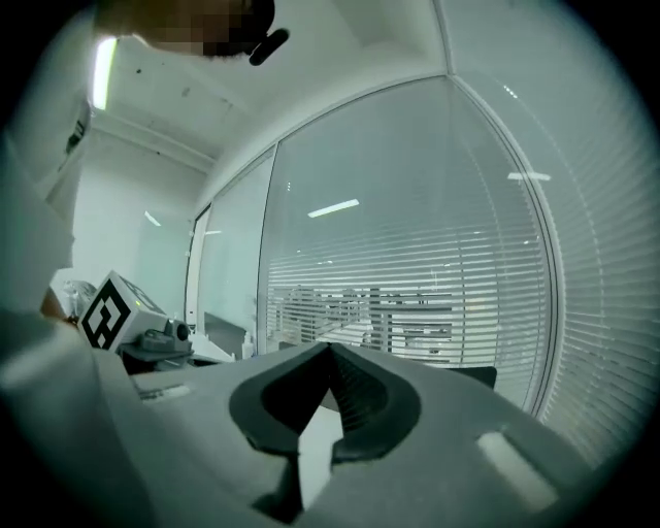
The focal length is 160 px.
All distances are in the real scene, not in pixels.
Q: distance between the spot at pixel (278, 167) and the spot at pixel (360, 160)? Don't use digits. fifty-eight centimetres
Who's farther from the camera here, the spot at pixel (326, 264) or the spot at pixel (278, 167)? the spot at pixel (278, 167)
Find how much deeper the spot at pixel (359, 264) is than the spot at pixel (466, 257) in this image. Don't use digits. seventeen centimetres
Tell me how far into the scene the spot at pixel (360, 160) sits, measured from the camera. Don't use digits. fifty-eight centimetres
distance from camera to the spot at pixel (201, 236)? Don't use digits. one hundred sixty-one centimetres
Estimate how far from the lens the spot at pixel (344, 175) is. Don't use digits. sixty centimetres
